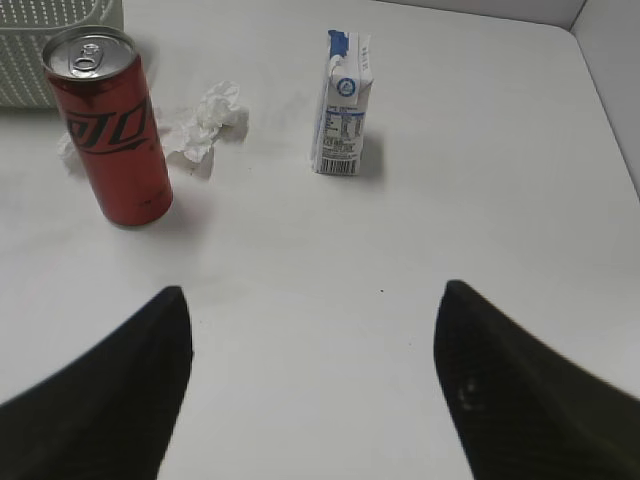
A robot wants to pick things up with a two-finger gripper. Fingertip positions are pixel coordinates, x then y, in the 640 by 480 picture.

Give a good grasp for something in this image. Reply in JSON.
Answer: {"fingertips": [[35, 102], [163, 80]]}

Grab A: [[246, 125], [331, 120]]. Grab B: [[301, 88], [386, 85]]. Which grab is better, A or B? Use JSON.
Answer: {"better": "B", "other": "finger_hits_object"}

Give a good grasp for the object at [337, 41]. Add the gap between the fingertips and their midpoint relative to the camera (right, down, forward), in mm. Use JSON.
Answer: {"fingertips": [[310, 84], [377, 88]], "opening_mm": 55, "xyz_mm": [18, -109, 397]}

